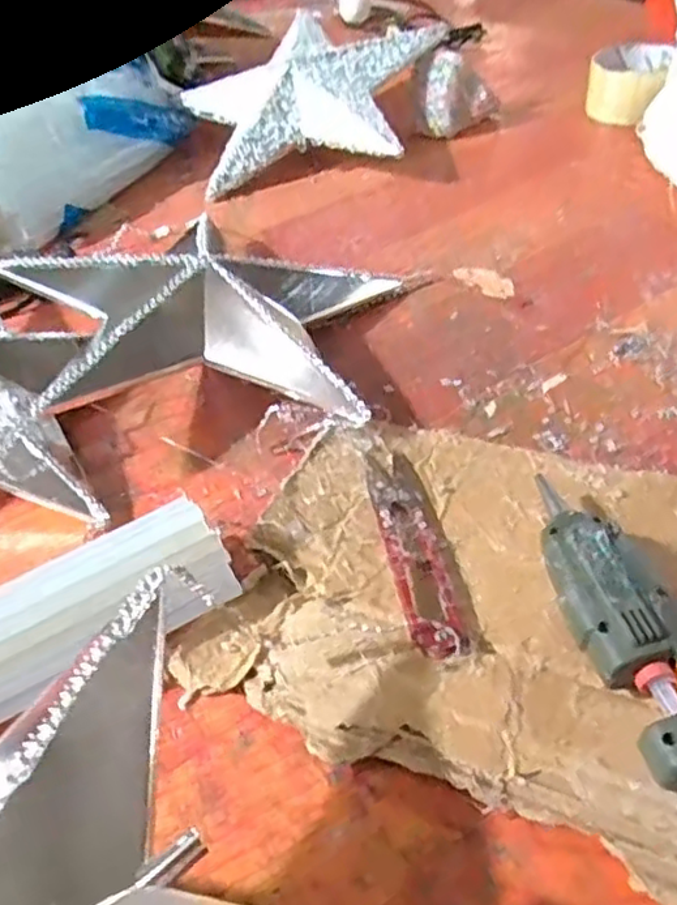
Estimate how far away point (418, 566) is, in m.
0.338
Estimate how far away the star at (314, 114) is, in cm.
68.0
